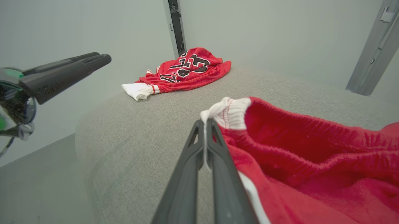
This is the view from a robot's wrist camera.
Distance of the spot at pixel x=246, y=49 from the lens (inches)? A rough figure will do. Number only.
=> 30
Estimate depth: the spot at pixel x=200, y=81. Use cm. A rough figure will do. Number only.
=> 38
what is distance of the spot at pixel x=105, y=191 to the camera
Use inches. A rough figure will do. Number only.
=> 9
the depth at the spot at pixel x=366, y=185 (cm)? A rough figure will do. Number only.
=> 15
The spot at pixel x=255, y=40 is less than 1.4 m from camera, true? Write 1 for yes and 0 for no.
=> 1
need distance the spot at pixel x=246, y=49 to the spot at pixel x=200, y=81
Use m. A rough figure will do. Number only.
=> 0.51
